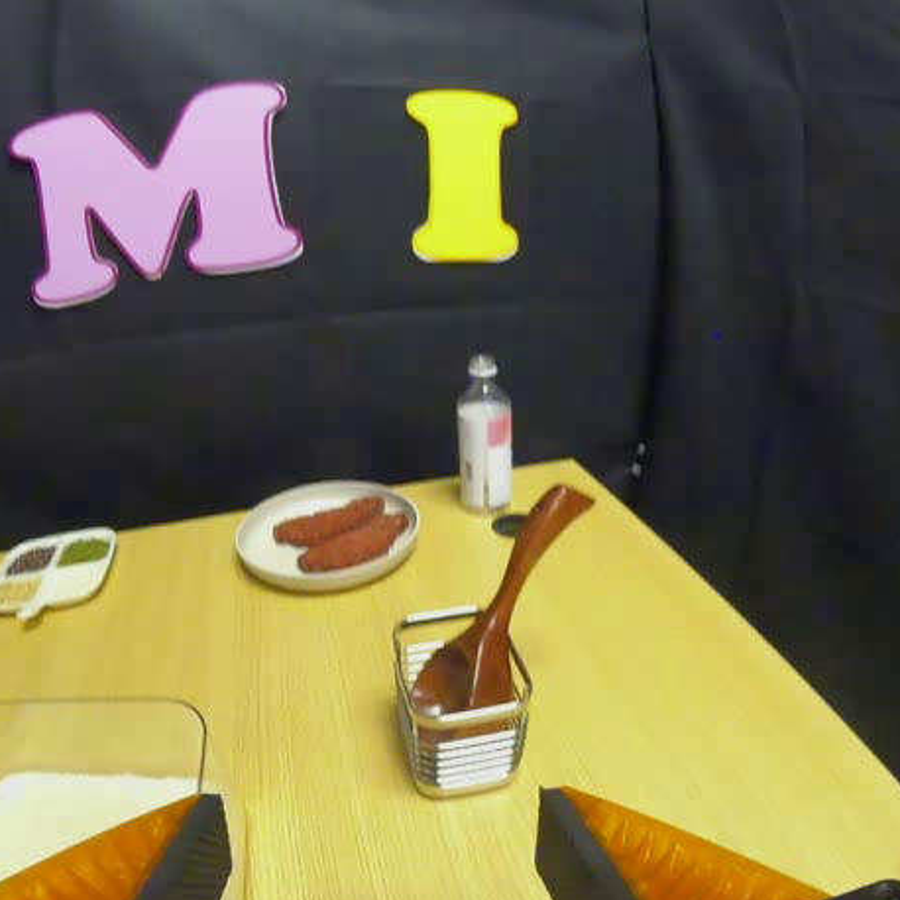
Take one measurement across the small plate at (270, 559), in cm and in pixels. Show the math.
Real size ≈ 20.9 cm
Opposite edges: (236, 535), (417, 535)
Size in pixels = 417 - 236 = 181 px
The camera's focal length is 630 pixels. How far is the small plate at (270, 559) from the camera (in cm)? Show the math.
Distance = focal length * real size / size in pixels = 630 * 20.9 / 181 = 72.7 cm
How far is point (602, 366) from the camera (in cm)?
97.2
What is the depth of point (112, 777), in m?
0.408
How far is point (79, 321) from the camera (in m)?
0.708
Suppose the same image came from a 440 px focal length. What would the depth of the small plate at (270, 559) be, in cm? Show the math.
Distance = focal length * real size / size in pixels = 440 * 20.9 / 181 = 50.8 cm
